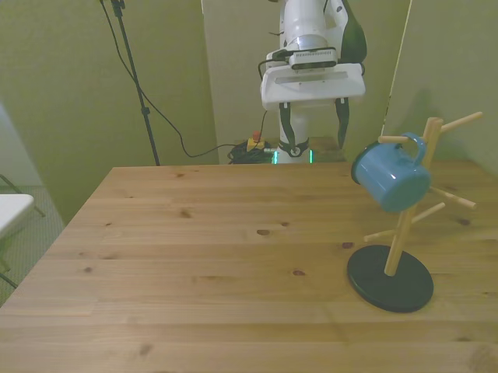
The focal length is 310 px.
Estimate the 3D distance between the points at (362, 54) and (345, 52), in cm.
4.2
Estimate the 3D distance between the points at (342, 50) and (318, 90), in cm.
16.0
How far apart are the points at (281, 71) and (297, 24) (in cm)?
10.3
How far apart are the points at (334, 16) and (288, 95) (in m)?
0.30
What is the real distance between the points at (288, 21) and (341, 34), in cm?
12.9
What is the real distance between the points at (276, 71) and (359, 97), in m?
0.17
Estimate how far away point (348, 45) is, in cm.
66.4
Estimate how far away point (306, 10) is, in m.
0.61
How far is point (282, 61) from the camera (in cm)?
59.9
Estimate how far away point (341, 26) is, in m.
0.69
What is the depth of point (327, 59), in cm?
59.8
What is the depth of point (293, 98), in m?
0.59
